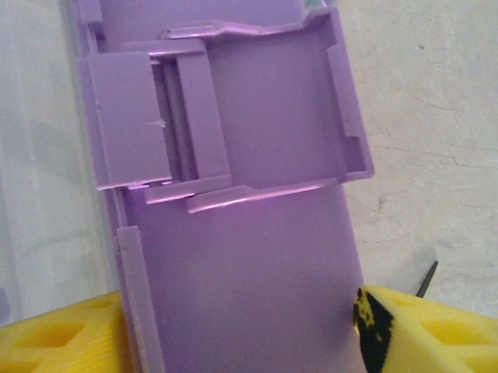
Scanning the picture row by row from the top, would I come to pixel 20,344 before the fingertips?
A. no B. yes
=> A
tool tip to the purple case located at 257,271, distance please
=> 0.012 m
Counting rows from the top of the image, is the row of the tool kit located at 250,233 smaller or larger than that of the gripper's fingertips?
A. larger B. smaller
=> B
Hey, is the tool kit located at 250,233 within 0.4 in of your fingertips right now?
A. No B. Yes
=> A
